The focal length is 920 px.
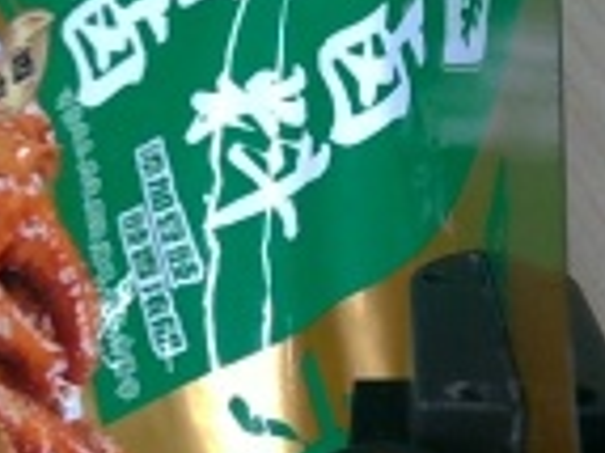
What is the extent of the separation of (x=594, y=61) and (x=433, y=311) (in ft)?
0.336

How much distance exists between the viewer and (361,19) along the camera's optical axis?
0.184 metres

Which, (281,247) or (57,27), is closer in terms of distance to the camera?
(281,247)

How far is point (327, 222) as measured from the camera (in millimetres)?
181

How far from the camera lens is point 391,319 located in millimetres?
173

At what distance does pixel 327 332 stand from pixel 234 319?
0.020m

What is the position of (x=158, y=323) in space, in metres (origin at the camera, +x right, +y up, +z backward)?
(-0.029, -0.020, -0.190)

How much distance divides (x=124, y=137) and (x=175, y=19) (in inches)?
1.09

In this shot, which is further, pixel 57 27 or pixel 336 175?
pixel 57 27

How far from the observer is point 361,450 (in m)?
0.076

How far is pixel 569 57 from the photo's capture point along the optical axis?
7.20 inches

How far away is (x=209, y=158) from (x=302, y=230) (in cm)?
2.6

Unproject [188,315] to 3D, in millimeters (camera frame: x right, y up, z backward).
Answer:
(-22, -18, -189)

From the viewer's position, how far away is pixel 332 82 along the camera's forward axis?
0.610 ft

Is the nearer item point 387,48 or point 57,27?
point 387,48

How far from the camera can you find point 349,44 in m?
0.185

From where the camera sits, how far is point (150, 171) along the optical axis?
19.8 cm

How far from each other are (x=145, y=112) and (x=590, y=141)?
0.093 meters

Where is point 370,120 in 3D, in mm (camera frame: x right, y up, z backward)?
(14, 21, -181)

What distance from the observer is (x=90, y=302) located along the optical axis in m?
0.196
